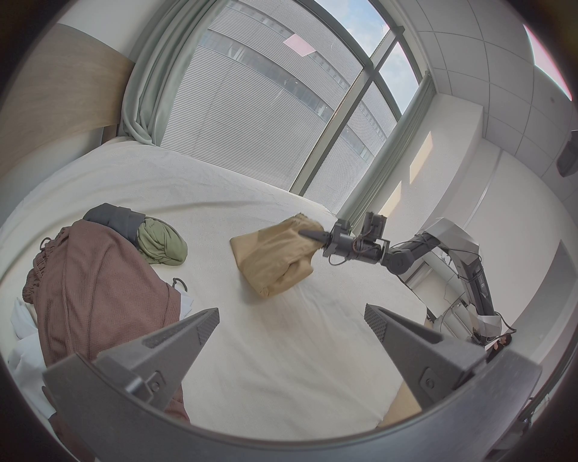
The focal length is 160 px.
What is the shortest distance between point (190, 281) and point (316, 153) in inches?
60.49

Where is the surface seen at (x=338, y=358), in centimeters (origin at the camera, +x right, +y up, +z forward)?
(11.5, -29.6, 29.0)

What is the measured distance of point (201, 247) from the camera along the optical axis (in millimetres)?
368

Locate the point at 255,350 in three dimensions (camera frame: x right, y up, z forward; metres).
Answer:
(-0.060, -0.215, 0.235)

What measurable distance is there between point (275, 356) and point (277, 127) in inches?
57.75

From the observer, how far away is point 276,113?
3.629ft

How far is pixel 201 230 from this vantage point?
0.415 m

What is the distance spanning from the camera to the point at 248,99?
94.5cm

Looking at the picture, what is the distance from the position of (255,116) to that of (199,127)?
1.449 feet

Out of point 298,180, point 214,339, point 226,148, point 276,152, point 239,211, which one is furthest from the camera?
point 298,180

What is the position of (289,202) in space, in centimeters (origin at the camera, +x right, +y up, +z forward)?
(0.6, 21.5, 116.0)

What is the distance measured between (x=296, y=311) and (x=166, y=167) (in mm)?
829

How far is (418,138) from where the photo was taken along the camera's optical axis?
5.153ft

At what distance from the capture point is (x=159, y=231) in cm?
27.4

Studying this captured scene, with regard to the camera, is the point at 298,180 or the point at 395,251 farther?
the point at 298,180

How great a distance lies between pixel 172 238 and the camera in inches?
11.25

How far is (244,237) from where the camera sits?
0.448 meters

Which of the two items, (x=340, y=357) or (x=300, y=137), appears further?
(x=300, y=137)

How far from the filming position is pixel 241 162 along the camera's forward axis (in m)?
1.228

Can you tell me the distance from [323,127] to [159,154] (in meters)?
1.419

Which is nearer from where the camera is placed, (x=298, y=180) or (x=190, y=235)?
(x=190, y=235)

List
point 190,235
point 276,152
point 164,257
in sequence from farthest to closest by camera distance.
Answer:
point 276,152, point 190,235, point 164,257

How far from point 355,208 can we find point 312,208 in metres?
0.853
